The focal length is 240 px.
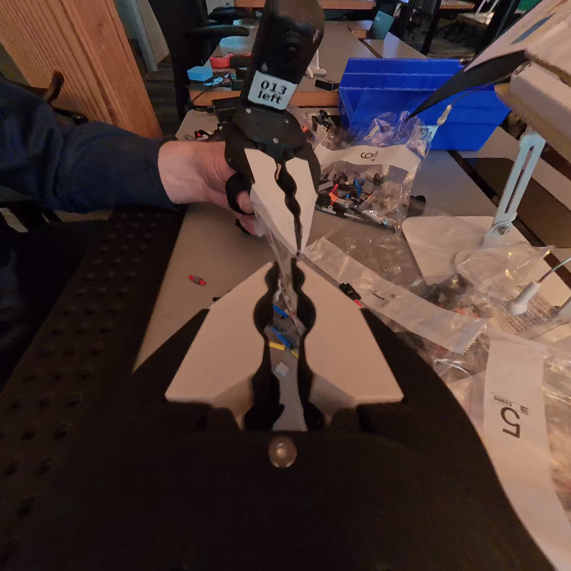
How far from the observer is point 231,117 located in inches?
8.72

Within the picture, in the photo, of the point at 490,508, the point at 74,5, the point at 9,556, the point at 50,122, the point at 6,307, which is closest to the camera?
the point at 490,508

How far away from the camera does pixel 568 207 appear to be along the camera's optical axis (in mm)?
390

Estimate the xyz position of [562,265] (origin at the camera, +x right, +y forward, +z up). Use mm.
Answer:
(365, 316, 26)

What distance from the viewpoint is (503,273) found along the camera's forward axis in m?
0.263

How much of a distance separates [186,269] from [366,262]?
9.18 inches

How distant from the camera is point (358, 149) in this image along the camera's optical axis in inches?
15.43

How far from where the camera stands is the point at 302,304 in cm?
10.6

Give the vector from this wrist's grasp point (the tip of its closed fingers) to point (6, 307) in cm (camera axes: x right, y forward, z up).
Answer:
(-31.9, 12.0, -4.0)

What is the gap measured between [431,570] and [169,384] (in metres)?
0.064

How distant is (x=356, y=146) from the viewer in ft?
1.310

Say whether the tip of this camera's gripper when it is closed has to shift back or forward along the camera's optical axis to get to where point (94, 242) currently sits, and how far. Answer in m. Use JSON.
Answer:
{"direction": "forward", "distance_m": 0.154}

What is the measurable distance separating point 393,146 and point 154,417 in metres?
0.442

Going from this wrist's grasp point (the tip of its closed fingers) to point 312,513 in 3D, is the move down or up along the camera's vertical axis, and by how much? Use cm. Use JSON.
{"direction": "down", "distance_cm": 5.4}

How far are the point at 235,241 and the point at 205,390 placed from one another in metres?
0.294

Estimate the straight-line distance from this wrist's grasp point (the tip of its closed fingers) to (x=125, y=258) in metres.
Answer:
0.240

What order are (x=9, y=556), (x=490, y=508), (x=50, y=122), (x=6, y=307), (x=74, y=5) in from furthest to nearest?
(x=74, y=5)
(x=50, y=122)
(x=6, y=307)
(x=9, y=556)
(x=490, y=508)

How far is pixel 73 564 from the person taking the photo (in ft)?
0.119

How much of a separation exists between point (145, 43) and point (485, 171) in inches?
176.92

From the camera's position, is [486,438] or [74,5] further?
[74,5]

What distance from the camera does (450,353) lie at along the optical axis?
0.205 m

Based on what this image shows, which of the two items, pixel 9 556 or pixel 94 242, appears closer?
pixel 9 556

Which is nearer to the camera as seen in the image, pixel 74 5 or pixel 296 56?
pixel 296 56

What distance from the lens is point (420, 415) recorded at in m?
0.060

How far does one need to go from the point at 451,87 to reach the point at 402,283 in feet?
1.006

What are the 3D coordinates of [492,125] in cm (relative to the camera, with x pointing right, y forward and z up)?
(39.4, 45.6, 30.4)

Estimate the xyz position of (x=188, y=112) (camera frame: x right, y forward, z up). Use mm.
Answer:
(-244, 607, 438)
